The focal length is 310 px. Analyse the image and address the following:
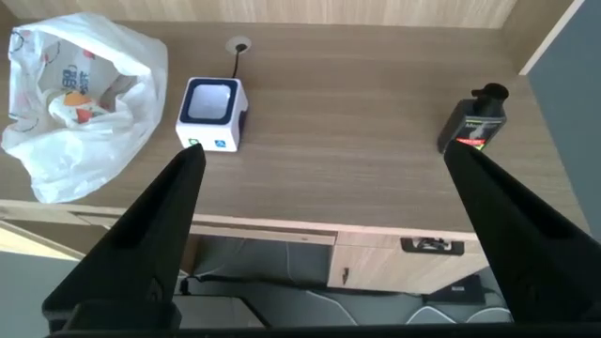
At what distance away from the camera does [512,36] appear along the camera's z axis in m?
0.611

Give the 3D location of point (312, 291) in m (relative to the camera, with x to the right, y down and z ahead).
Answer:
(0.042, 0.429, 1.066)

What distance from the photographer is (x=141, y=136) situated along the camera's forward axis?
0.487 metres

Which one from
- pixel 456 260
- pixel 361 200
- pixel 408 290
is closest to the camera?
pixel 361 200

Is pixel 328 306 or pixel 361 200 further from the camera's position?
pixel 328 306

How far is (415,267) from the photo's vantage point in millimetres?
694

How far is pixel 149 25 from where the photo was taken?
2.368 ft

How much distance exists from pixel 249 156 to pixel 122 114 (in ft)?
0.653

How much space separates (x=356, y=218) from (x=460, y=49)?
0.453m

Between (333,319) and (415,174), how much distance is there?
735 millimetres

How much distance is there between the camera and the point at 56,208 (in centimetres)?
50.8

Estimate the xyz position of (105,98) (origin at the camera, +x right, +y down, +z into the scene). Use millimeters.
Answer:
(-371, -133, 584)

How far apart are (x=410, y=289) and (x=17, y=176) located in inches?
38.41

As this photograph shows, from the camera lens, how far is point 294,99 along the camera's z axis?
23.08 inches

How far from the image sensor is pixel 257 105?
582 mm

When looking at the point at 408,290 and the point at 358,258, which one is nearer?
the point at 358,258

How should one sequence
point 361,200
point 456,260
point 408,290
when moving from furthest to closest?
point 408,290 → point 456,260 → point 361,200

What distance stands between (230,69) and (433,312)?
0.997 metres

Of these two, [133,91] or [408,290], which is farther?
[408,290]

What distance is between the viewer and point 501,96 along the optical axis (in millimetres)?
403

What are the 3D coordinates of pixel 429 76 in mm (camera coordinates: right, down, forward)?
(256, -181, 609)

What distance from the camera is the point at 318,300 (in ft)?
3.450

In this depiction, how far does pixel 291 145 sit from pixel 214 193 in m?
0.150
